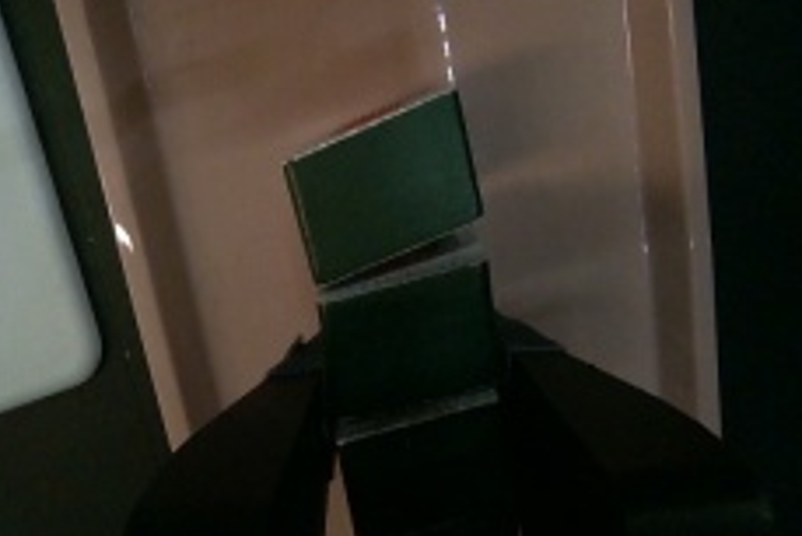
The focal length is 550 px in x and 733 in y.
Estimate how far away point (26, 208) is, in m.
0.140
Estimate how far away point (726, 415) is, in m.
0.168
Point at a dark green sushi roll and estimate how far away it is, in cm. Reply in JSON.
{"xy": [390, 194], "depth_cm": 10.4}
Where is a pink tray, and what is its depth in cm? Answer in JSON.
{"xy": [590, 117], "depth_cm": 14.6}
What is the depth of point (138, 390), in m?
0.153
